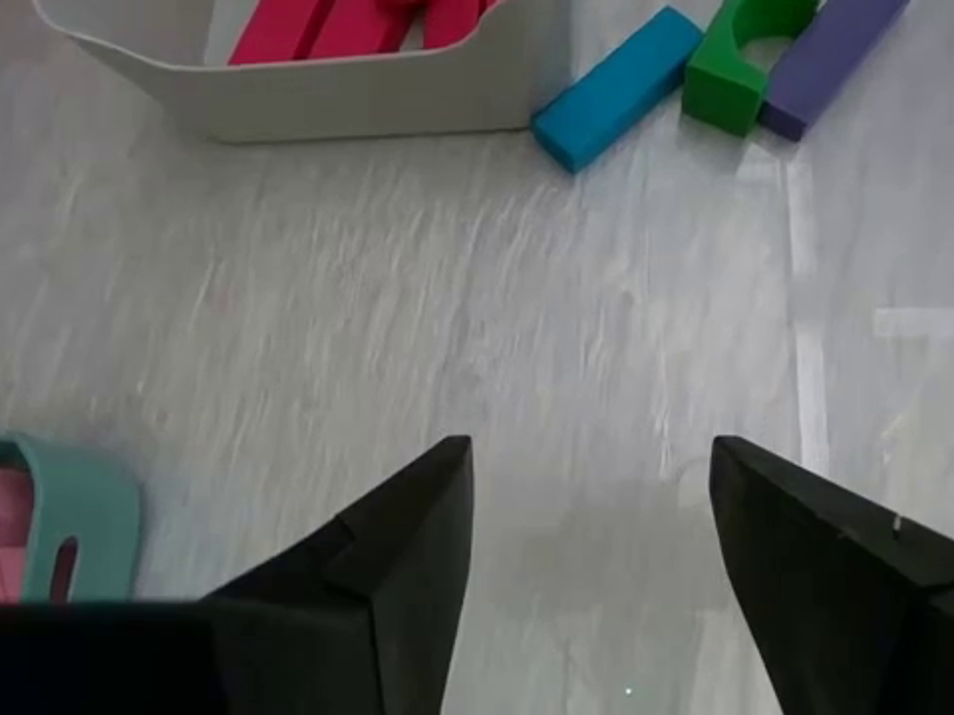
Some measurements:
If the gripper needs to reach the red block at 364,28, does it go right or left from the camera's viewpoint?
Left.
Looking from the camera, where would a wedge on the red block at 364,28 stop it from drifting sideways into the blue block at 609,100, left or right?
Right.
